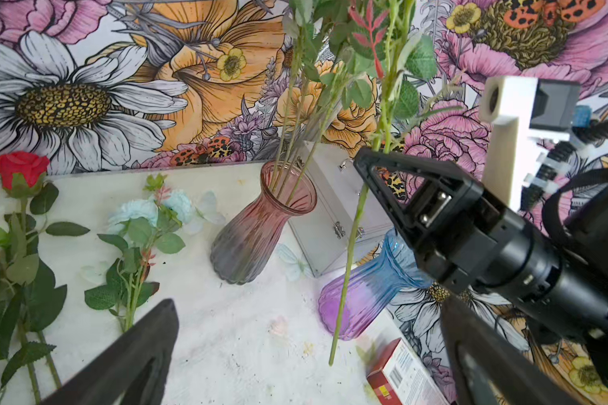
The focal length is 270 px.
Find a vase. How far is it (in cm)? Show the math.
Position in the image: (245, 242)
Edge pixels: (226, 281), (300, 169)
Size in the image = sqrt((300 - 226)**2 + (281 - 169)**2) = 134 px
Actual size ~ 22.7 cm
Depth = focal length * actual size / size in the image = 270 * 22.7 / 134 = 45.7 cm
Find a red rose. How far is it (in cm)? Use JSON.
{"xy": [18, 162], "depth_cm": 37.6}
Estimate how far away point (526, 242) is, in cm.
19.3
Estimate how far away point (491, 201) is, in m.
0.192
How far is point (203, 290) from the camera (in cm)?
45.7
